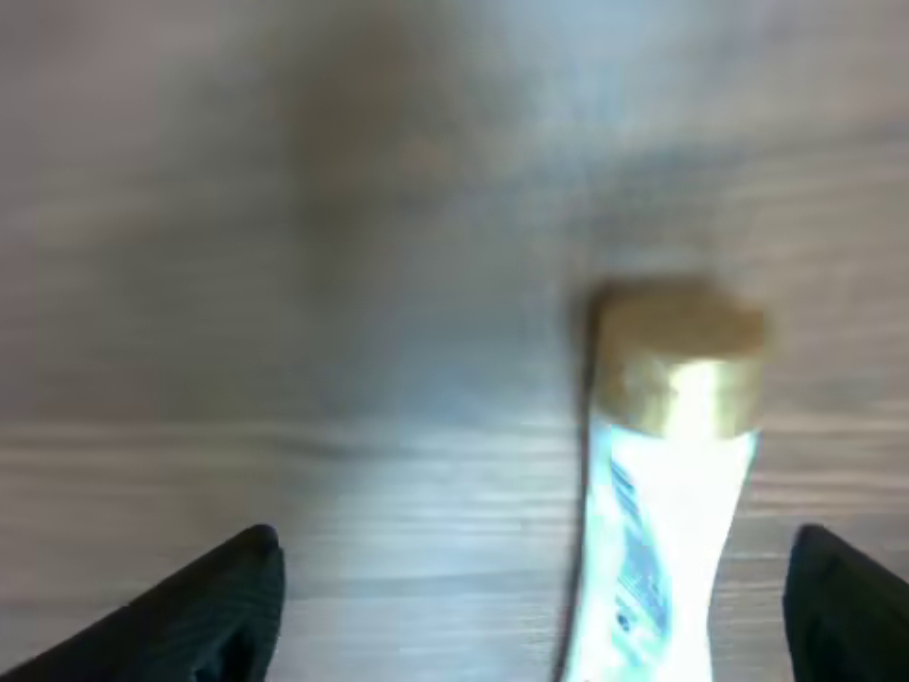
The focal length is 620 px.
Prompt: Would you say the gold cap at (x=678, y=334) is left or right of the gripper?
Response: right

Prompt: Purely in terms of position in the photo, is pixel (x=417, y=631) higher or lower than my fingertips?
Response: lower

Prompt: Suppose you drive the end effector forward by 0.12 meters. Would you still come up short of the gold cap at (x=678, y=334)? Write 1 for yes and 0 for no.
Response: 0

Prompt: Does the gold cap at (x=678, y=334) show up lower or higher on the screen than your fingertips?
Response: higher

